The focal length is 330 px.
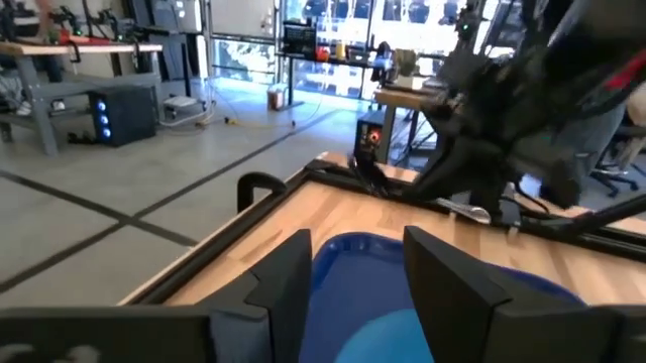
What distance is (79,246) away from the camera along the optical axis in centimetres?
179.9

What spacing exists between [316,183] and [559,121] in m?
0.516

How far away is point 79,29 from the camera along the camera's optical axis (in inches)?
134.97

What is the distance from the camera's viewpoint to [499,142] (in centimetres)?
25.7

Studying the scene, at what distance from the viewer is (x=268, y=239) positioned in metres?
0.523

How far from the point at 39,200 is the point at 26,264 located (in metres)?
0.752

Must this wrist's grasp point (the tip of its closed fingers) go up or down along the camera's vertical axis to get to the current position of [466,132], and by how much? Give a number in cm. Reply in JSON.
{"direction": "up", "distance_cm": 6.3}

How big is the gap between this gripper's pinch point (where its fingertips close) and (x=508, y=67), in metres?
0.204

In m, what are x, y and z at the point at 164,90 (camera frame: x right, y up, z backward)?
(-2.166, 1.265, -4.337)

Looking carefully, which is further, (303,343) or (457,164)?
(303,343)

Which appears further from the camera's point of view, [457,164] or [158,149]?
[158,149]

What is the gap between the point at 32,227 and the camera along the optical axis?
193.0 cm

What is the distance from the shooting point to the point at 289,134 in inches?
149.96

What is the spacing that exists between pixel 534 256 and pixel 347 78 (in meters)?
4.457

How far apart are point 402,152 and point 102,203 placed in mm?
2297

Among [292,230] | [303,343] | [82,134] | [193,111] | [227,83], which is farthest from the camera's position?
[227,83]

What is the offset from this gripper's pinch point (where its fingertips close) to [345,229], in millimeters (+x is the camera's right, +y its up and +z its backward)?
(23, -58, -459)

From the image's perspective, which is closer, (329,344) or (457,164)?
(457,164)

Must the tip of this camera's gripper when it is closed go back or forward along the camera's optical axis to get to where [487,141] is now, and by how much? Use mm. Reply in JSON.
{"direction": "forward", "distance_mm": 152}

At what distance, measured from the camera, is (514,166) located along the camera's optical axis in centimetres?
25.1

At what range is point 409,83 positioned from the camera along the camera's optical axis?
80.04 inches

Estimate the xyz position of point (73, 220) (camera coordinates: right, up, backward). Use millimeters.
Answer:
(-1580, -221, -2021)

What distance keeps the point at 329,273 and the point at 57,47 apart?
341.3cm

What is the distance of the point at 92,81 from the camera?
311.6 centimetres

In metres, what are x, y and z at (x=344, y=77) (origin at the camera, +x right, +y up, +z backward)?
(0.262, 1.546, -4.684)

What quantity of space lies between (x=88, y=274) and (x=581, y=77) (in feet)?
6.588

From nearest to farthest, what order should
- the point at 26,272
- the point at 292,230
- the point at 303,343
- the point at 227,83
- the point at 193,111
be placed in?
1. the point at 303,343
2. the point at 292,230
3. the point at 26,272
4. the point at 193,111
5. the point at 227,83
